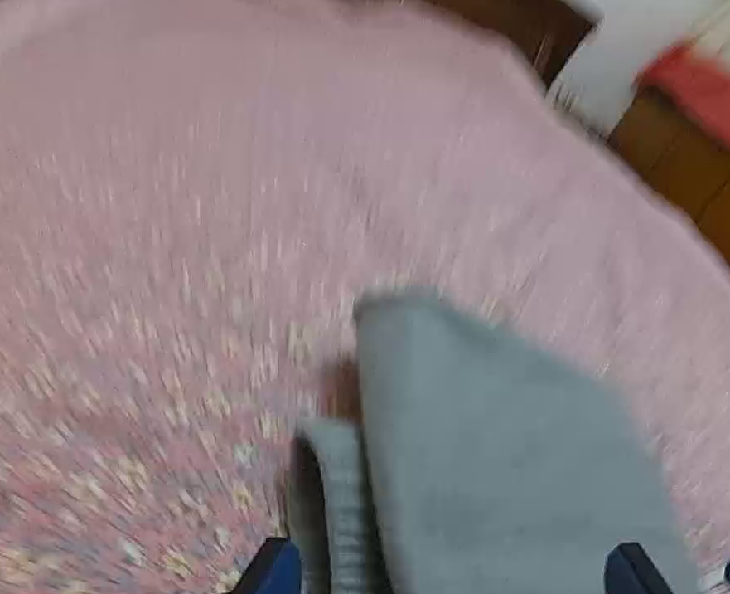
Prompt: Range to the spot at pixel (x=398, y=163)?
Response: About 52.5 cm

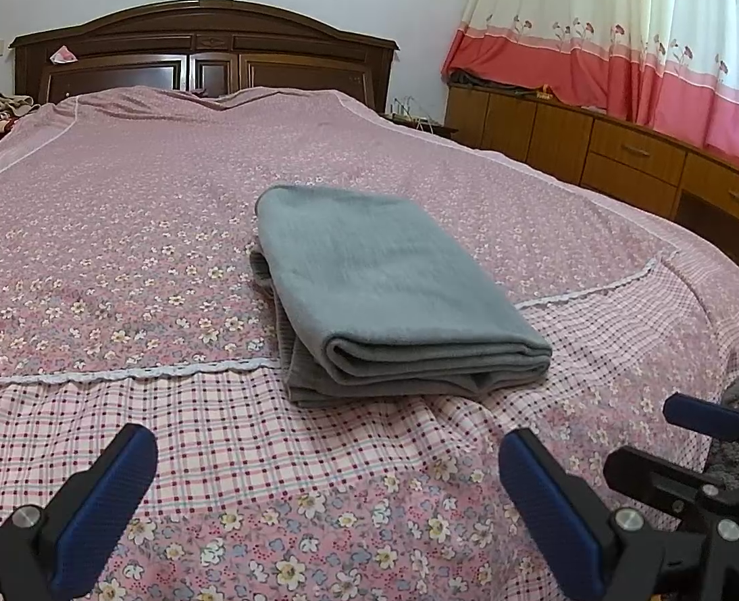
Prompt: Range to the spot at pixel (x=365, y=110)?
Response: About 192.9 cm

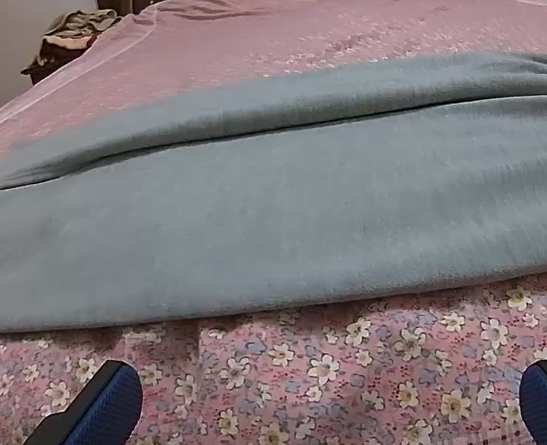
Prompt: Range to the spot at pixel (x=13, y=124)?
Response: About 77.5 cm

